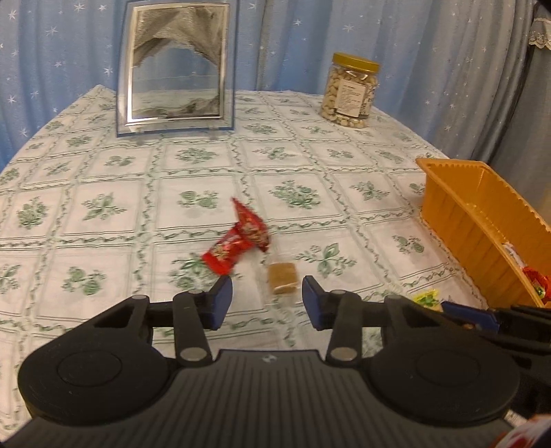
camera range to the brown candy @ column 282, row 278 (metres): 0.180
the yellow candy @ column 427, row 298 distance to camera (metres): 0.166
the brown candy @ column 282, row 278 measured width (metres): 0.022
